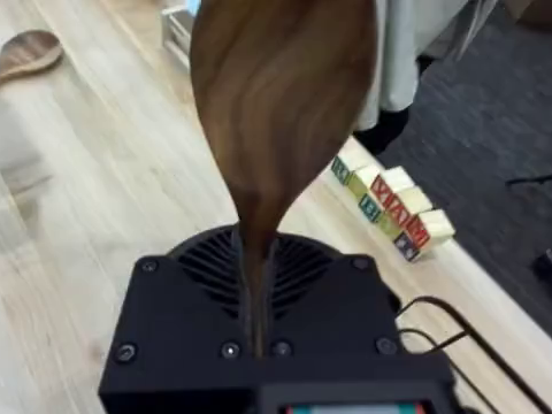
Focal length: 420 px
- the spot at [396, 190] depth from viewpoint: 18.2in
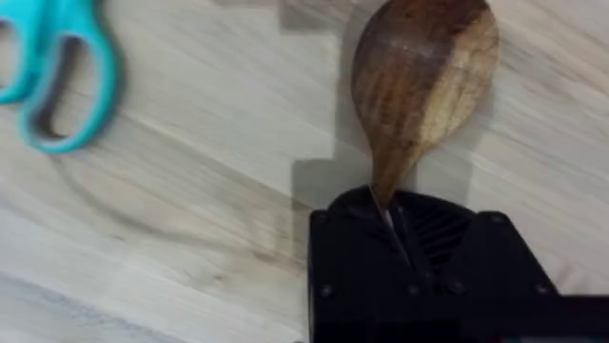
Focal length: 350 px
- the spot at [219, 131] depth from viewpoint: 7.7in
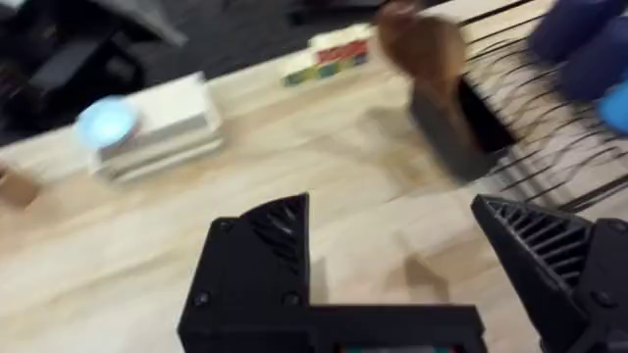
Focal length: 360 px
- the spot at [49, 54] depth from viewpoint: 36.1in
